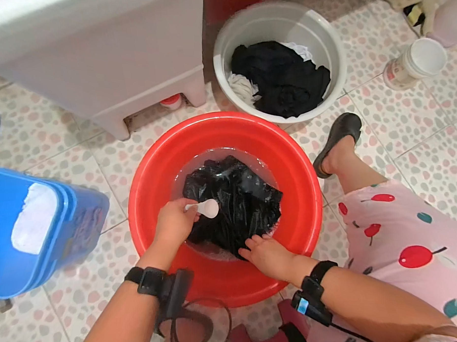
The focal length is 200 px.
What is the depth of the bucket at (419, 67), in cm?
70.2
